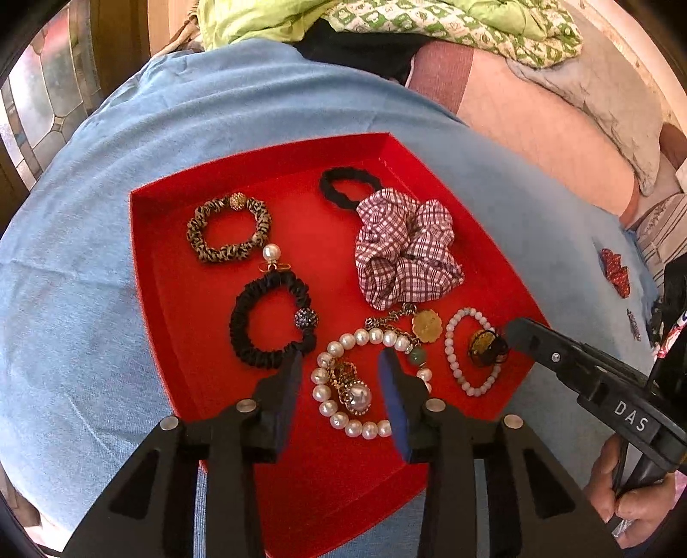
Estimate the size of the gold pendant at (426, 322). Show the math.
True size ~ 2.3 cm
Edges: (426, 309), (428, 342)
Apparent size = sqrt((428 - 426)**2 + (342 - 309)**2) = 33 px
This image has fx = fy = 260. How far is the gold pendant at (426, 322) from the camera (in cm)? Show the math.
Depth = focal length * true size / apparent size = 260 * 2.3 / 33 = 18.1 cm
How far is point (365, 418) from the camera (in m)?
0.135
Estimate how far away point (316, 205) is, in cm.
20.1
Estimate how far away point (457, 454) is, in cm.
5.6
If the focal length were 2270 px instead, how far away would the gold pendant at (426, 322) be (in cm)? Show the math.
Depth = focal length * true size / apparent size = 2270 * 2.3 / 33 = 158.2 cm
